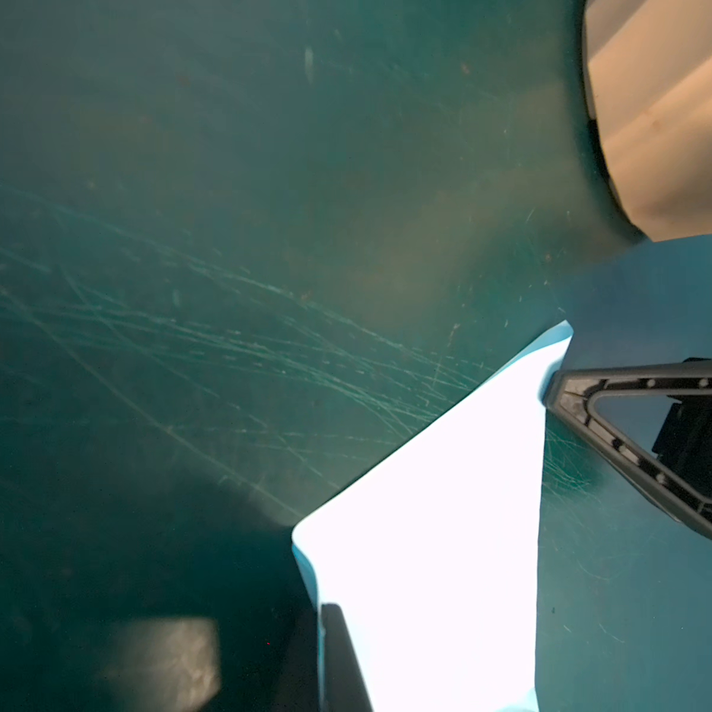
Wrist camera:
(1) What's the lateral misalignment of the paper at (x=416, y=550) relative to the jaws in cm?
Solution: right by 2.7 cm
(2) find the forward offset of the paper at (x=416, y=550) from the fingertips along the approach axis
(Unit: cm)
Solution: about 1.7 cm
